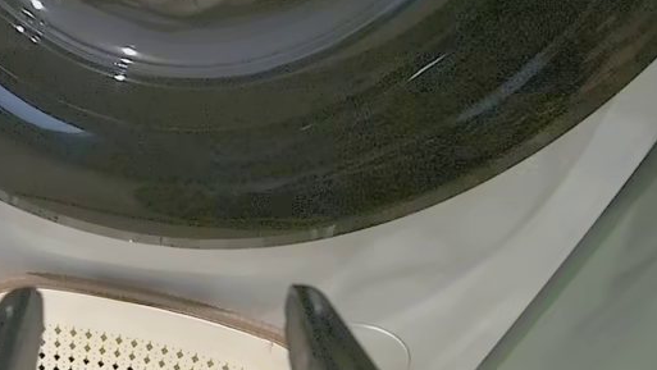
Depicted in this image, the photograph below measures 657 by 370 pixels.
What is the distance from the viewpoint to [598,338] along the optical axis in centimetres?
52.1

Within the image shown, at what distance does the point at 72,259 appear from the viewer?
43.2 centimetres

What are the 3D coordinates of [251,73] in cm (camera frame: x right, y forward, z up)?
(-4.3, 35.4, 6.2)

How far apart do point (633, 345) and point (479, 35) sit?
0.33m

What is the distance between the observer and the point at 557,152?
15.84 inches

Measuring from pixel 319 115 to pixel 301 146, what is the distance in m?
0.02

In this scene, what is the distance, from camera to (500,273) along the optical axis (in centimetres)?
46.8

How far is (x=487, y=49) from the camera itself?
1.050ft

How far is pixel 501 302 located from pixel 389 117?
0.21 m

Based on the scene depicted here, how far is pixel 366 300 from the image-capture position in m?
0.48

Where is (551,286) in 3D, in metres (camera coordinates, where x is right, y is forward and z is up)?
(0.151, 0.484, -0.072)

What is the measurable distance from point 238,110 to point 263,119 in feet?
0.05

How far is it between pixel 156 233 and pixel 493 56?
202 mm

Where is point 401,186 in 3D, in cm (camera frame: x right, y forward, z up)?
(3.7, 35.5, -0.2)

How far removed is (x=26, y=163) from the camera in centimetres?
33.4

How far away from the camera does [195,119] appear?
34.3 centimetres

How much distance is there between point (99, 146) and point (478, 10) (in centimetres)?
20.3

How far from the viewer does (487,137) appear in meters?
0.34
